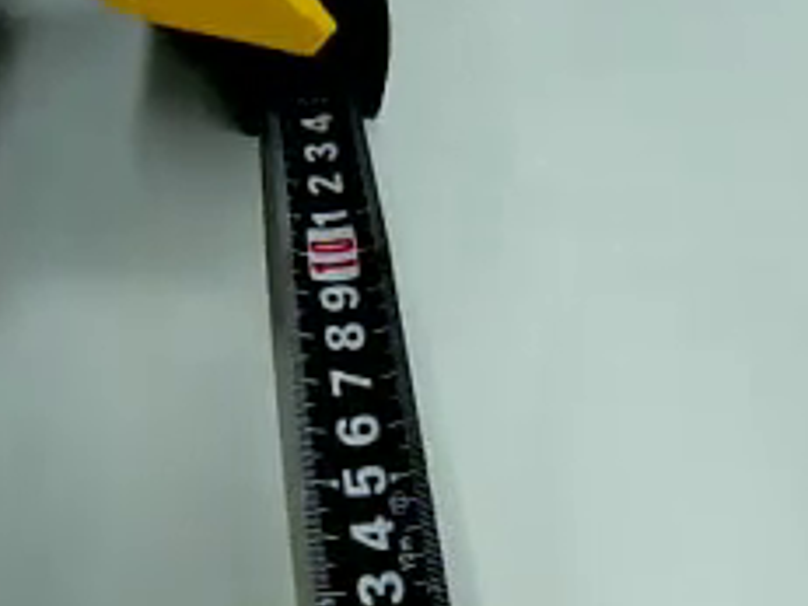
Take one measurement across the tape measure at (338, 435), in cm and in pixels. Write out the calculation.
Actual size: about 2.4 cm
Endpoints: (288, 443), (416, 424)
Size in pixels = sqrt((416 - 288)^2 + (443 - 424)^2) = 129 px
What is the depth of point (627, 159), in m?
0.180
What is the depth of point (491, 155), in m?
0.181
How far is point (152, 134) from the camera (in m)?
0.189
